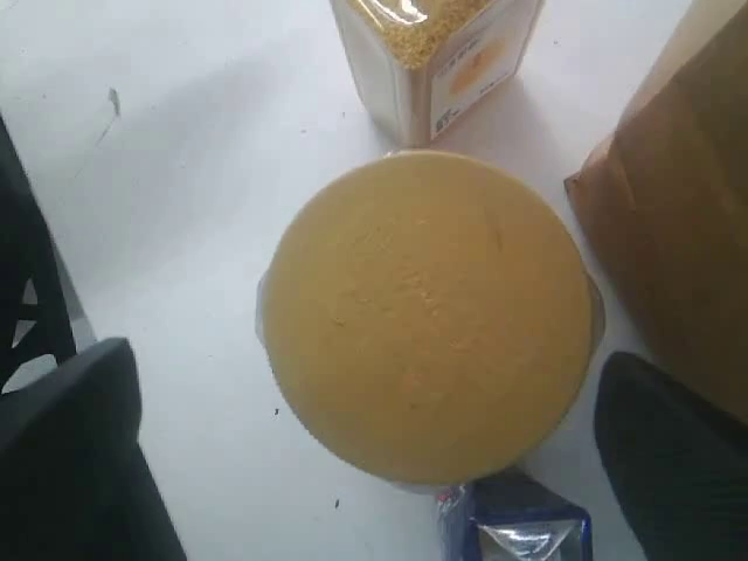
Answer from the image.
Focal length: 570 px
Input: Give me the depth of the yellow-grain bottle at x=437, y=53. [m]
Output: approximately 0.209 metres
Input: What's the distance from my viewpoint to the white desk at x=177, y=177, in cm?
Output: approximately 34.1 centimetres
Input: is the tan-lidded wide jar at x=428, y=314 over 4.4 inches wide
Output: no
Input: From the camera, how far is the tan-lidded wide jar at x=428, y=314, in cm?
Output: approximately 15.2 centimetres
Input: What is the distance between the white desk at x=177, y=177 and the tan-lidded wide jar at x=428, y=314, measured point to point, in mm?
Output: approximately 237 millimetres
